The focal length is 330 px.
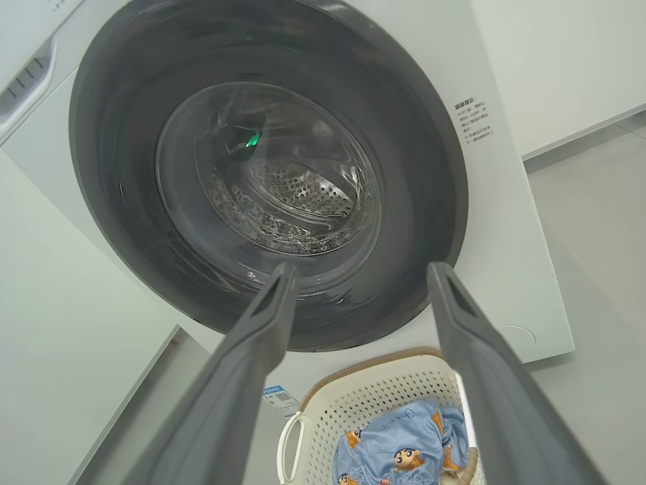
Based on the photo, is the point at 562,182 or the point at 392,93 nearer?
the point at 392,93

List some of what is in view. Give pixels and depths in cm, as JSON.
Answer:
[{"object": "door", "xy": [116, 176], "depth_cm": 41.4}]

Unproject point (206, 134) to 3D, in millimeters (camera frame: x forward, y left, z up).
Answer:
(414, 141, 132)

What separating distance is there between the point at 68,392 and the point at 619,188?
151.9 centimetres

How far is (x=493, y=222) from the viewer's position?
0.382m

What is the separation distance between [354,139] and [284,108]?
0.091m

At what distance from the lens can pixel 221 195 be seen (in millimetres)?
470

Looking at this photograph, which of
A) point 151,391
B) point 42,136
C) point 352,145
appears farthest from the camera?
point 151,391

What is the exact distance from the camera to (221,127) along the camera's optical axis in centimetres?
40.9

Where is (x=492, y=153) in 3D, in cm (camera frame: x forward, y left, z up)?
(33.9, -17.9, 9.4)

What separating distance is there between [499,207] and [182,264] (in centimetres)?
42.5

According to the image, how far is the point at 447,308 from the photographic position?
83 millimetres

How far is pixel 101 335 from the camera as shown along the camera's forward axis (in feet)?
3.527

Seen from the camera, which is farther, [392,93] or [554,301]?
[554,301]

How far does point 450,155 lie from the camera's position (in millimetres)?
310

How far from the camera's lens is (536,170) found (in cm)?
96.1

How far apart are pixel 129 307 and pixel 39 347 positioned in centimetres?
28.5

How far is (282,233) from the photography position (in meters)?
0.499
